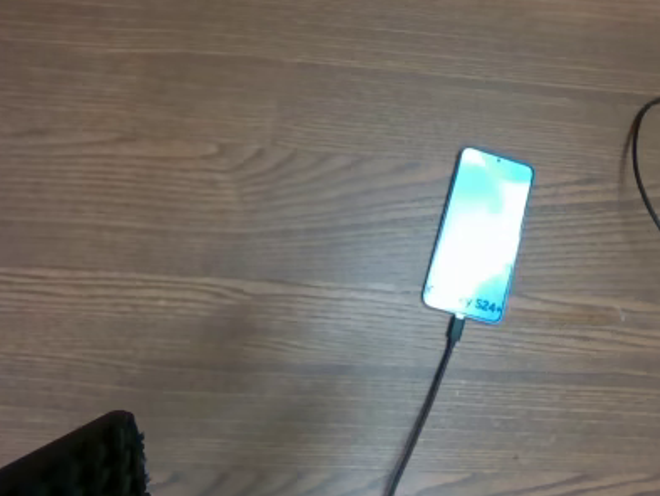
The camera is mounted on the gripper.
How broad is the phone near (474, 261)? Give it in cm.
About 7.5 cm across.
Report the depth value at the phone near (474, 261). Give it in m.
It's roughly 0.508 m from the lens.
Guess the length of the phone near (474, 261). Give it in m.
Probably 0.159 m.
